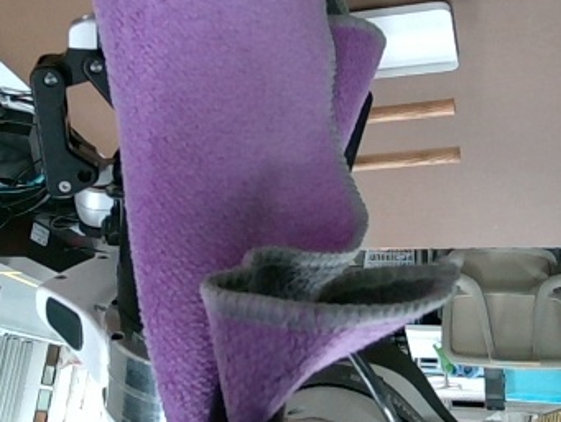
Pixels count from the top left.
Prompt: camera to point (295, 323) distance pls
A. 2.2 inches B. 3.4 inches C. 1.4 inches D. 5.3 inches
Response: D

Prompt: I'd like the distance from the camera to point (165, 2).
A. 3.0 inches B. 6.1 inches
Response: B

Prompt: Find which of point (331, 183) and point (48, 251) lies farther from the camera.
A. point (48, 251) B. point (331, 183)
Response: A

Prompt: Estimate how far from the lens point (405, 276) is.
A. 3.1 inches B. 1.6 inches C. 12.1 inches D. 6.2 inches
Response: D

